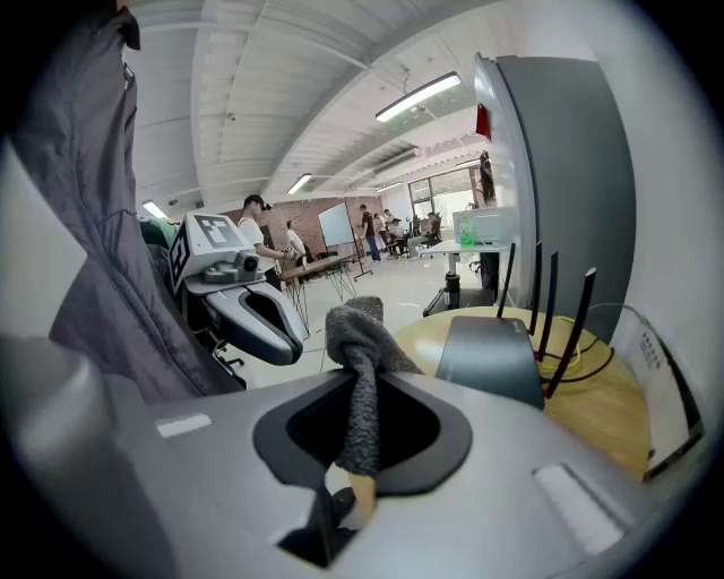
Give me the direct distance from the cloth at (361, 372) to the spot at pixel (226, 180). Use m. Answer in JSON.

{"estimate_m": 4.627}

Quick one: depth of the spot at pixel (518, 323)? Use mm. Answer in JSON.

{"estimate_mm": 300}

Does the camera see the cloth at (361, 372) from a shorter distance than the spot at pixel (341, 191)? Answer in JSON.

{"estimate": true}

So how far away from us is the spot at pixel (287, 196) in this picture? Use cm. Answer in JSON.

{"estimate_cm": 412.4}

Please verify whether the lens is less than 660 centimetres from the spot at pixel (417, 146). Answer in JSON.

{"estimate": true}

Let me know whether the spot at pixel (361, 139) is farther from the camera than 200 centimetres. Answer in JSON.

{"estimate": true}

